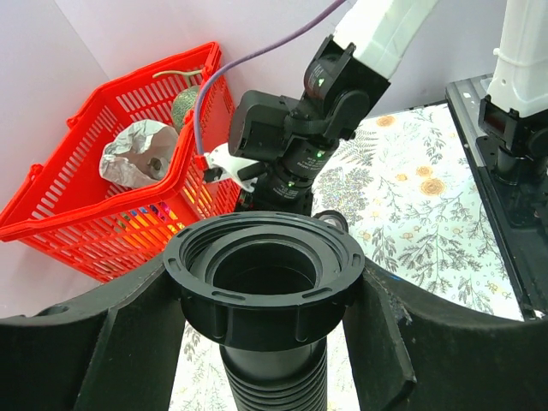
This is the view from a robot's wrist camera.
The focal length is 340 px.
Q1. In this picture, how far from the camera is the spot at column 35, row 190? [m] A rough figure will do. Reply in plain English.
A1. The camera is separated from the spot at column 35, row 190 by 0.56 metres.

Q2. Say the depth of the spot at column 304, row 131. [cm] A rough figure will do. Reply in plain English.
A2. The depth of the spot at column 304, row 131 is 35 centimetres.

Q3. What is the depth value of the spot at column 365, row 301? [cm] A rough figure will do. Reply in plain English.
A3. The spot at column 365, row 301 appears at a camera distance of 10 centimetres.

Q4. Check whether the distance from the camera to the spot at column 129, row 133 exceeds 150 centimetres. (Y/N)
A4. N.

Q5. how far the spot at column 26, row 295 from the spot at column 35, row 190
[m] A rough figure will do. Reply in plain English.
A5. In the real scene, the spot at column 26, row 295 and the spot at column 35, row 190 are separated by 0.18 metres, point to point.

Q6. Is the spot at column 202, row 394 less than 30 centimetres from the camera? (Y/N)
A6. N.

